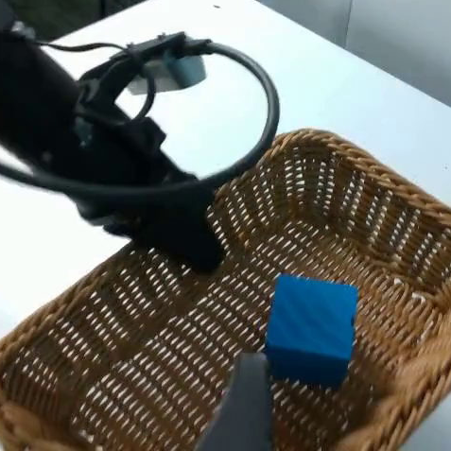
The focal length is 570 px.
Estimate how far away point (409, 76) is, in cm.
78.9
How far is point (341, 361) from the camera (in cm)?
32.0
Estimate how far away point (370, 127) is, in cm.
67.9
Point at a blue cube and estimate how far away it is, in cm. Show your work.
Location: (312, 314)
Opposite edges: (302, 382), (319, 280)
Apparent size = sqrt((319 - 302)^2 + (382 - 280)^2) = 103 px
Actual size ≈ 6.6 cm
Depth = focal length * actual size / apparent size = 570 * 6.6 / 103 = 36.5 cm
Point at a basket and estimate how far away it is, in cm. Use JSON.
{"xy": [121, 365], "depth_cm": 43.5}
